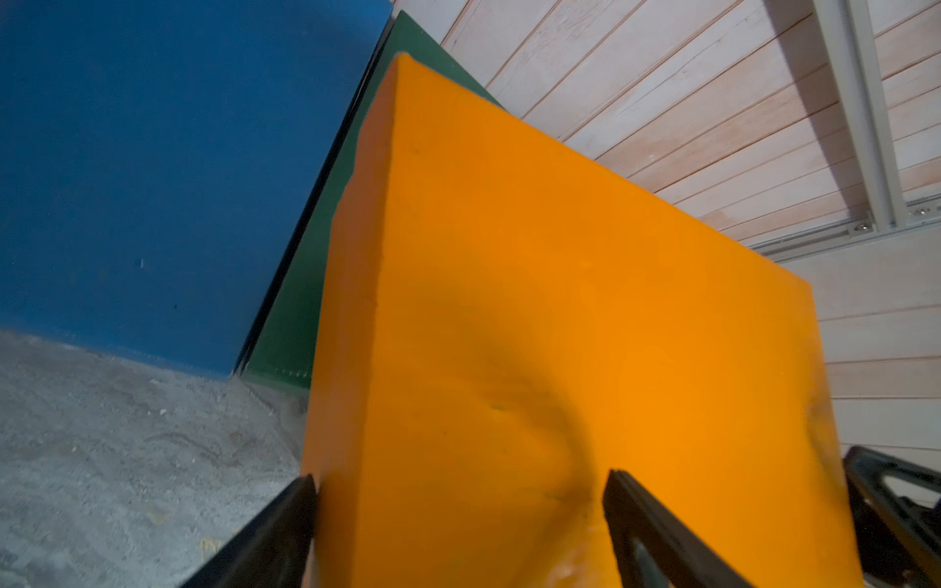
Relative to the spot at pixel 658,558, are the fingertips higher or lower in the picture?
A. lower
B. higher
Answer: B
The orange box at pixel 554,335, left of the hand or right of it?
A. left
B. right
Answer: B
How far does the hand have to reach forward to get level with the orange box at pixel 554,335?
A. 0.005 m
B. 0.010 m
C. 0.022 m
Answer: C
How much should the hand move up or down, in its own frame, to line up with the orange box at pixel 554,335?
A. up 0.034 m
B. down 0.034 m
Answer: A
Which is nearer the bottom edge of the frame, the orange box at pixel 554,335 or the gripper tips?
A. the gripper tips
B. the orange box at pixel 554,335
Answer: A
